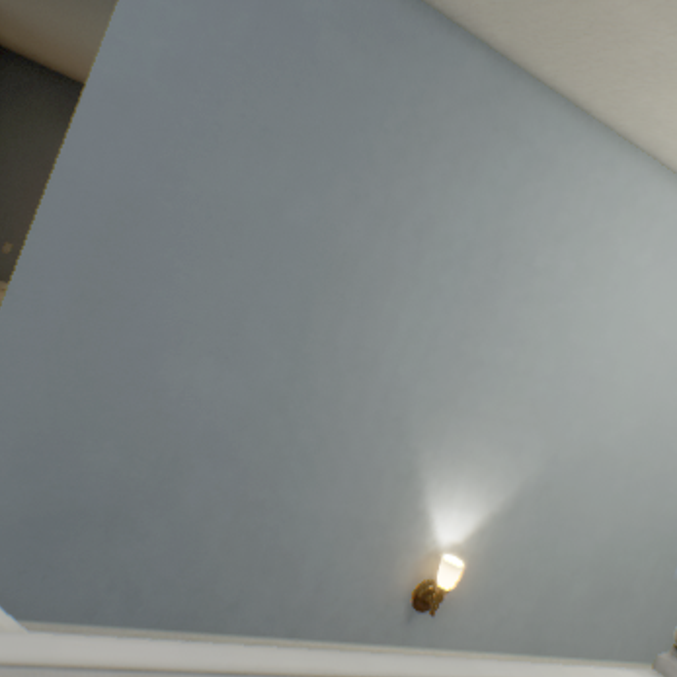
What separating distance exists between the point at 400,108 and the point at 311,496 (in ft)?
4.90

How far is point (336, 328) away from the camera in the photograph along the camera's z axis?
2319 mm

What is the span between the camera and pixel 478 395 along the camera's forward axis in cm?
265

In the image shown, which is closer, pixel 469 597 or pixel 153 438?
pixel 153 438

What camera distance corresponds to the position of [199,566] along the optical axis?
7.65ft

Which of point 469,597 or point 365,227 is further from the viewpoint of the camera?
point 469,597

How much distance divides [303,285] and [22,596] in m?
1.34

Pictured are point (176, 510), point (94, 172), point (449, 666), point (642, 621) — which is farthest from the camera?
point (642, 621)

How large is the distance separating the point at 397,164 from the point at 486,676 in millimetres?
1632

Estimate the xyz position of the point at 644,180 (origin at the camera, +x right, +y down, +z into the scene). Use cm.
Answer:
(141, -73, 274)

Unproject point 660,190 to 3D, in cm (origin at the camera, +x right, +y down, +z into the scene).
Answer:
(151, -70, 280)

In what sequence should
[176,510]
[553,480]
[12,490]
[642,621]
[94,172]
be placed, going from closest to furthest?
[94,172]
[12,490]
[176,510]
[553,480]
[642,621]

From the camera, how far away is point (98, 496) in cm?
213

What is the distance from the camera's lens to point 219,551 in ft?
7.71

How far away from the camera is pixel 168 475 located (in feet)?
7.23

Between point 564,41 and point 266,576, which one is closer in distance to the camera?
point 564,41

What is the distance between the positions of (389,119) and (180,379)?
1169mm

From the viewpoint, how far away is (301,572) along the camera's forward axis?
2.51 meters

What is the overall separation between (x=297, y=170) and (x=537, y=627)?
2.50 metres

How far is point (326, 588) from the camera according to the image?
2.57m

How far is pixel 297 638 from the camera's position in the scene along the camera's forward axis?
8.44 ft

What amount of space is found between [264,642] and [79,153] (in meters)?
1.90

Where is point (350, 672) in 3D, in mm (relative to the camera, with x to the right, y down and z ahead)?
(26, 601, 1180)
